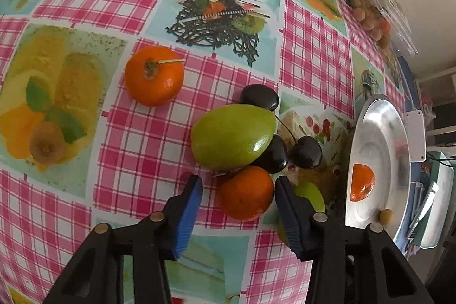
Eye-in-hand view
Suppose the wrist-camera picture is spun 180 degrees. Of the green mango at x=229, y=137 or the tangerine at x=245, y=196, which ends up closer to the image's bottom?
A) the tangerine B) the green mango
B

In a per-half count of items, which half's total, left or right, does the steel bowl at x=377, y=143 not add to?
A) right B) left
B

